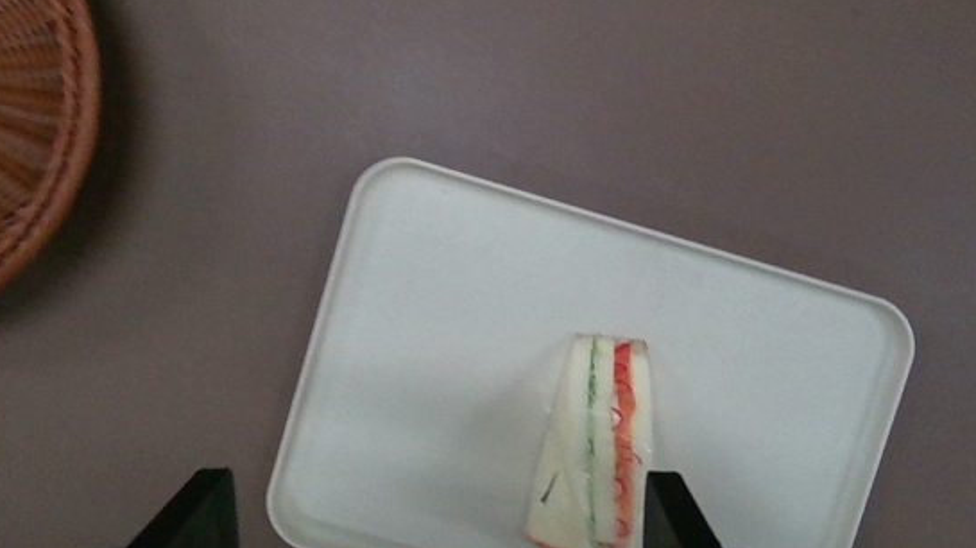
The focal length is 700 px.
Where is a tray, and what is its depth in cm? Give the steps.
Location: (462, 285)
Edges: (310, 341), (866, 500)
Span in pixels = √((866 − 310)² + (500 − 341)²) = 578 px
Real span ≈ 38.2 cm
Depth = focal length × real span / span in pixels = 700 × 38.2 / 578 = 46.3 cm
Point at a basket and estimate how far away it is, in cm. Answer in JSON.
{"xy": [9, 52], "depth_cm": 43.1}
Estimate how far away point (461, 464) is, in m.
0.46
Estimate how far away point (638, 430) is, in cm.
42.8
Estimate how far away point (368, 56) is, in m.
0.45
